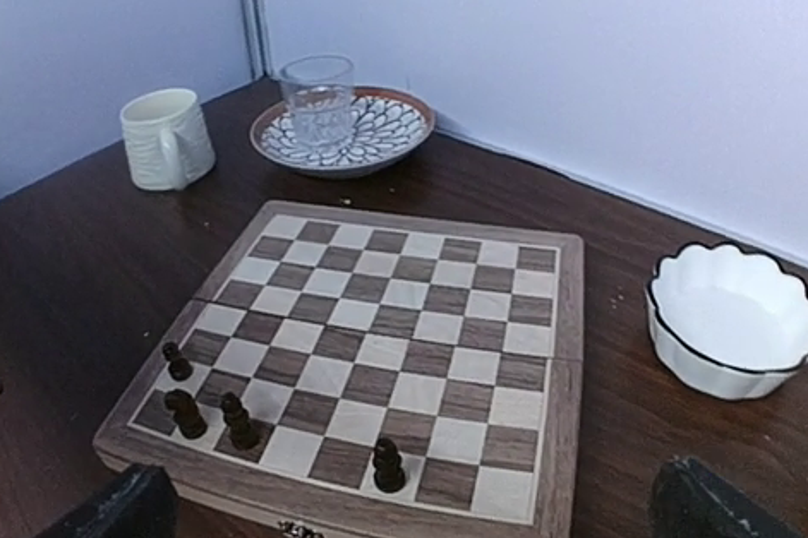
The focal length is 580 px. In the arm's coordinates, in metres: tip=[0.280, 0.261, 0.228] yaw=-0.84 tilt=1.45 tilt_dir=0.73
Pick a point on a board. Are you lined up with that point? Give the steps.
Board: at (381, 336)
Going straight down, the gripper lands: below the image
Error right in the image ~ -0.025 m
Error up in the image ~ 0.232 m
Image right, in the arm's axes = (cos(yaw), sin(yaw)) = (cos(-0.84), sin(-0.84)) = (0.667, -0.745)
Image up, in the arm's axes = (-sin(yaw), cos(yaw)) = (0.745, 0.667)
Move = error right * image right + error up * image up = -0.025 * (0.667, -0.745) + 0.232 * (0.745, 0.667) = (0.156, 0.173) m
New position = tip + move = (0.280, 0.261) + (0.156, 0.173) = (0.436, 0.434) m
Distance to move = sqrt(0.156**2 + 0.173**2) = 0.233 m
Lined up (within 0.02 m)? 0.233 >= 0.02, so no
